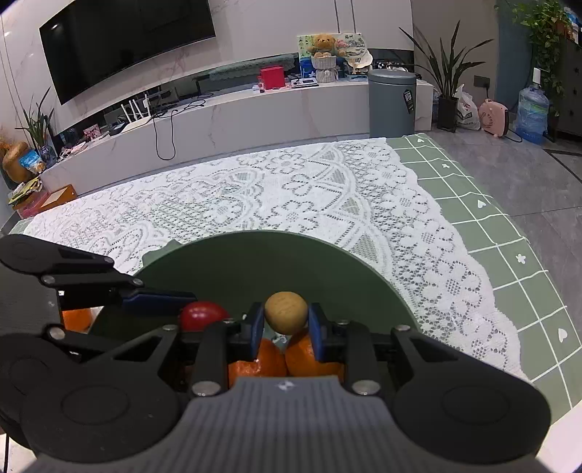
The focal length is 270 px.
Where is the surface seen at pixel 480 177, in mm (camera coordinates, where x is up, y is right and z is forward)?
(330, 944, 1058)

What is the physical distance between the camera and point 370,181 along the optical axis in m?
0.357

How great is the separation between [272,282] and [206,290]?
51mm

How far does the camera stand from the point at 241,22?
1183mm

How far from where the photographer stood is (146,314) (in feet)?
0.511

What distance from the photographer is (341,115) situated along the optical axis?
1.376 metres

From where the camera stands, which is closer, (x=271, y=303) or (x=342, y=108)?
(x=271, y=303)

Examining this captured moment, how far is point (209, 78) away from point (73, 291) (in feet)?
5.789

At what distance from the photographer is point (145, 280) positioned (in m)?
0.174

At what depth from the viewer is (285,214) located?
12.94 inches

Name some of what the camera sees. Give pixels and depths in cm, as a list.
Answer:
- small tan fruit (286,312): 13.9 cm

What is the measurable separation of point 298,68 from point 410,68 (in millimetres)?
741

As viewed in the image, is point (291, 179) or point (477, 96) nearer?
point (291, 179)

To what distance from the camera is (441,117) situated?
1.403 metres

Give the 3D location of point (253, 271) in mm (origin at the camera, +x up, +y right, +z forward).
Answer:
(-19, -24, 195)

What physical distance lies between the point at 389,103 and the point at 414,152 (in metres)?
0.940

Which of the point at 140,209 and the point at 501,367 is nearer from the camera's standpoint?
the point at 501,367

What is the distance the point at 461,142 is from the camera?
1324 millimetres
